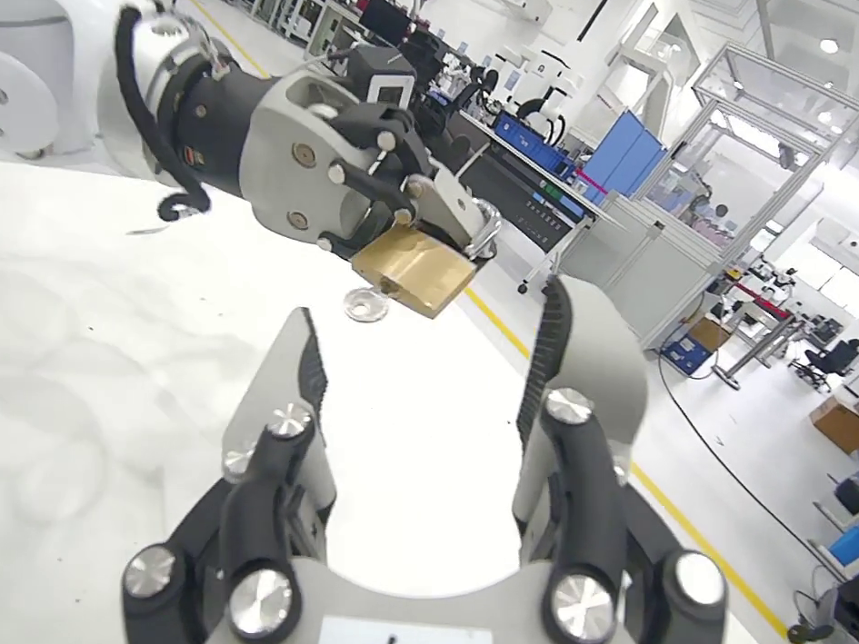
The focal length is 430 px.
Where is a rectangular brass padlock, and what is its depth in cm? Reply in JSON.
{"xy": [404, 262], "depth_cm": 19.7}
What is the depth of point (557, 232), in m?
3.079
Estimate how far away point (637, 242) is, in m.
3.133
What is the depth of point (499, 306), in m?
2.769
